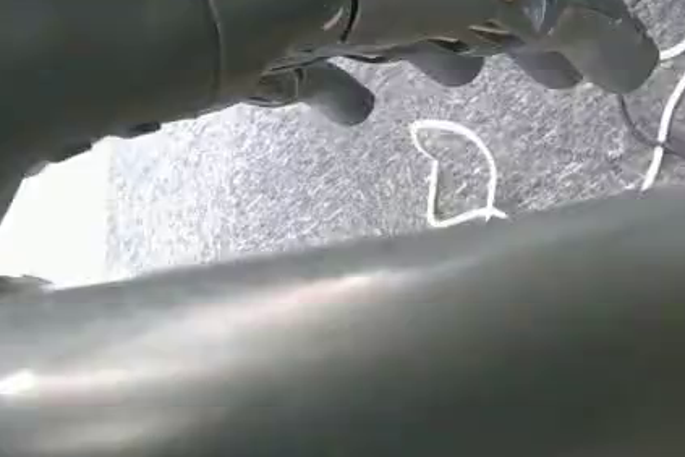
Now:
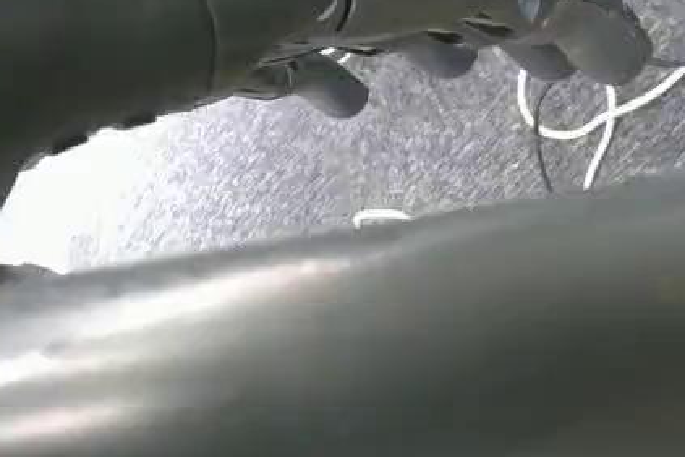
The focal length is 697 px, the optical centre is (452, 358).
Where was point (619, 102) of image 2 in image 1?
out of view
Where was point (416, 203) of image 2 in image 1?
[477, 116]
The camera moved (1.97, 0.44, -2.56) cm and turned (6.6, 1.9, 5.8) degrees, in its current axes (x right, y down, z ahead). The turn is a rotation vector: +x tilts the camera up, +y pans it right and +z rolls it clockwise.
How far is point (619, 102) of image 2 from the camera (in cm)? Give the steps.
Match in image 1: out of view, so can't triangulate
Depth by eye ≈ 63.0 cm
